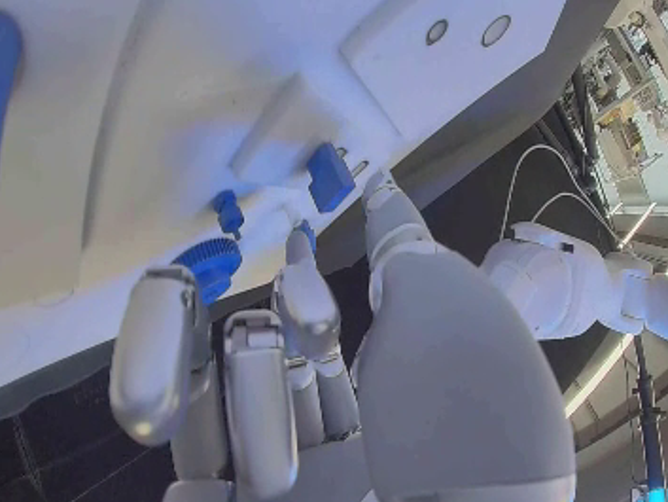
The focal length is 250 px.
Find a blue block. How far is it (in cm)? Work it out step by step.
Pixel: (330, 179)
Opposite edges: (310, 186), (347, 167)
Size in pixels = √((347 - 310)² + (186 - 167)²) = 42 px
True size ≈ 2.2 cm
Distance from the camera = focal length · true size / size in pixels = 250 · 2.2 / 42 = 13.1 cm
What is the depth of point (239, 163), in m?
0.107
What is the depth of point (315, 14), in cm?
6.8
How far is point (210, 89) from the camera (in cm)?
6.9
